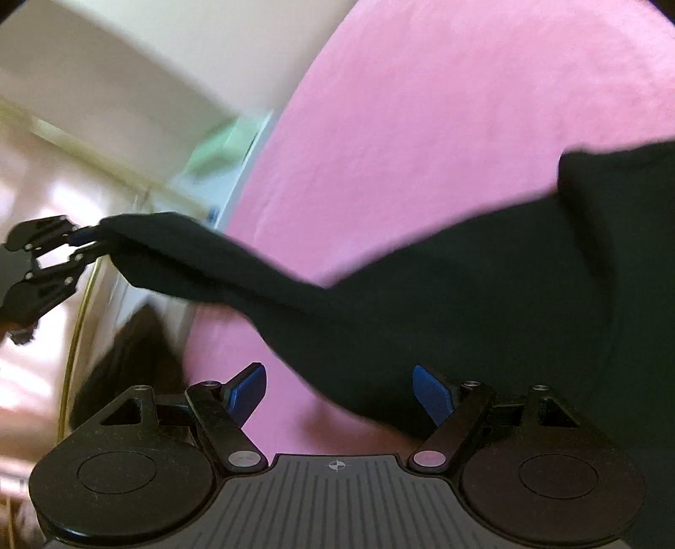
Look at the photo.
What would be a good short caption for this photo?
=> Robot gripper lifting dark fabric
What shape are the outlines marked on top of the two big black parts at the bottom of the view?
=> They are round, like circles seen at a slight angle.
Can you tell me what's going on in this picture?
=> A black gripper on the left lifts one end of a dark garment or cloth off a pink surface, while another gripper's two blue-tipped fingers sit in the foreground.
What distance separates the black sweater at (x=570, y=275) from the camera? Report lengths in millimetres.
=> ~140 millimeters
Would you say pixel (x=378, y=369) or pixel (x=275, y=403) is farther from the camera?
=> pixel (x=275, y=403)
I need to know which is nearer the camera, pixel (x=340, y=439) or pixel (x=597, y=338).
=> pixel (x=597, y=338)
